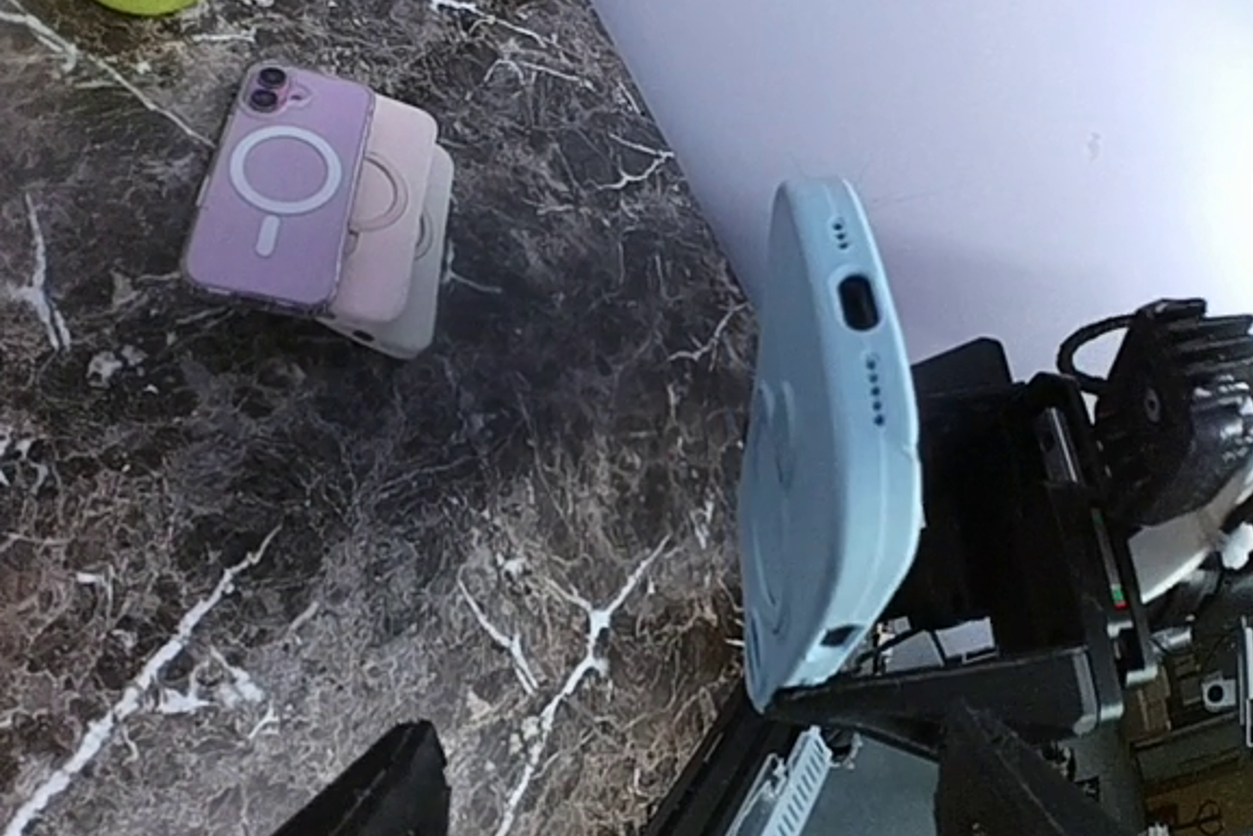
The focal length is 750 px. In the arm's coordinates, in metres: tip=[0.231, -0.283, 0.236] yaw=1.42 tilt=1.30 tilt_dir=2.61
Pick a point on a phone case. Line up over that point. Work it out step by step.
Phone case: pixel (383, 229)
Going straight down, the gripper lands at: (184, 768)
Offset right in the picture ~ 0.004 m
Offset up in the picture ~ 0.256 m
Picture right, in the arm's axes = (cos(yaw), sin(yaw)) = (cos(1.42), sin(1.42)) = (0.150, 0.989)
Picture up, in the arm's axes = (-sin(yaw), cos(yaw)) = (-0.989, 0.150)
Move = offset right * picture right + offset up * picture up = 0.004 * (0.150, 0.989) + 0.256 * (-0.989, 0.150) = (-0.253, 0.042) m
New position = tip + move = (0.231, -0.283) + (-0.253, 0.042) = (-0.022, -0.241) m
Distance to move = sqrt((-0.253)**2 + 0.042**2) = 0.256 m
Lined up before the move (within 0.02 m)? 0.256 >= 0.02, so no
